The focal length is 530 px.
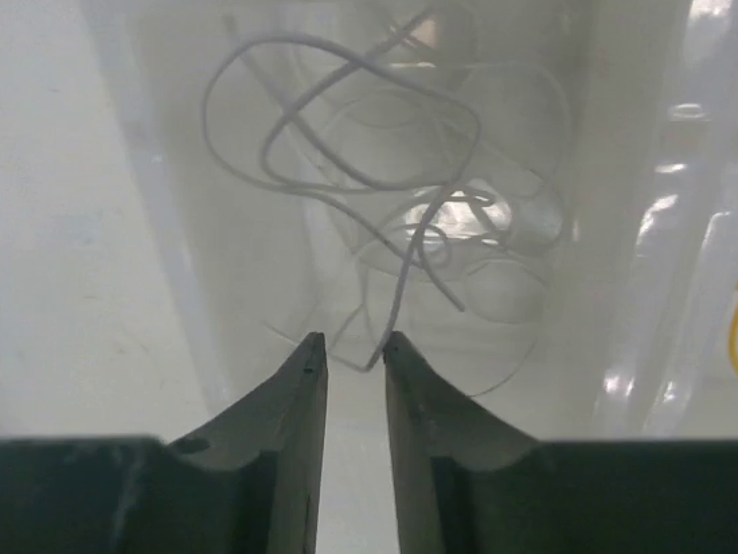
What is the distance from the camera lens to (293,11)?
16.5cm

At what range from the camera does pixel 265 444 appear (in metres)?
0.073

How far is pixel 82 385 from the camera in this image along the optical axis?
0.311 metres

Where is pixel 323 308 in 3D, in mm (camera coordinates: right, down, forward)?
(-20, 14, 231)

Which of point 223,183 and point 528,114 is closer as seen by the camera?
point 528,114

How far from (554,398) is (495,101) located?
0.129 meters

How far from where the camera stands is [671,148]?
0.530 feet

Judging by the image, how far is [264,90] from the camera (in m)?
0.183

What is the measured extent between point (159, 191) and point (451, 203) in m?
0.123

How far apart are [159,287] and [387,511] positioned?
0.599 feet

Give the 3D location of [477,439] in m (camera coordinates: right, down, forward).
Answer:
(0.015, 0.023, 0.075)

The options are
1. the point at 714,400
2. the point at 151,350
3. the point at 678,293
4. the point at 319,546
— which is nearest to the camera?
the point at 319,546

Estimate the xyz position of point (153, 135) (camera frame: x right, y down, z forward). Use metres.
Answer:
(-0.085, -0.056, 0.206)

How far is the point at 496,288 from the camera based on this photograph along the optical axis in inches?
8.03

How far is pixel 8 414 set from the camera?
35.2cm

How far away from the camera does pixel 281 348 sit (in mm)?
251

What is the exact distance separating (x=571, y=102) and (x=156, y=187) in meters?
0.164

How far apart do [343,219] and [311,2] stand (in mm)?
76

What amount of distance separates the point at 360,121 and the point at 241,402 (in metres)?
0.117

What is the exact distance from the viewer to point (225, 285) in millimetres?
240

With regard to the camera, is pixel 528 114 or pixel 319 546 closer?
pixel 319 546

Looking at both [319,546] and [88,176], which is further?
[88,176]

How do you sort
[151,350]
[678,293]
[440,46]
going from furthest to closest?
[151,350]
[678,293]
[440,46]
